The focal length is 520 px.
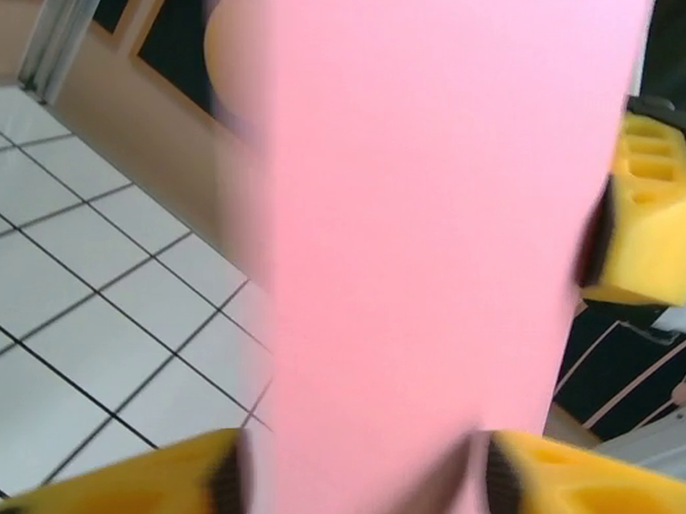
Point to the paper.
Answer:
[442,207]

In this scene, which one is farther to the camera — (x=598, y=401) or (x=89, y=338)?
(x=598, y=401)

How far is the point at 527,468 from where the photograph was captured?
2.86 inches

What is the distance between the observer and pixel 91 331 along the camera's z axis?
0.496 m

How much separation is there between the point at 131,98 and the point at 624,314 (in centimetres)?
71.2

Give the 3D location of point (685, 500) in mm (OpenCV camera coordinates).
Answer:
(43, 31, 63)

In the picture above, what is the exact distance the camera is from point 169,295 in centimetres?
59.6

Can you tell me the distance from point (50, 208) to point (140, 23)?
305 millimetres

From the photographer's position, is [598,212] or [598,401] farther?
[598,401]

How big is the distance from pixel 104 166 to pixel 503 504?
2.356ft

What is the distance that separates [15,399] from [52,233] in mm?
205

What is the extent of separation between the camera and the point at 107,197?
2.141 feet

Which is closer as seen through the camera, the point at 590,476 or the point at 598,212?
the point at 590,476

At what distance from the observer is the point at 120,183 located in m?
0.687

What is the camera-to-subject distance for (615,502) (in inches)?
2.68

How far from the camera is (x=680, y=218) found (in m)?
0.116

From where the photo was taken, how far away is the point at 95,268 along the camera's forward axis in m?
0.558

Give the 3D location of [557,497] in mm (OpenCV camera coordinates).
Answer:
(27, 31, 65)
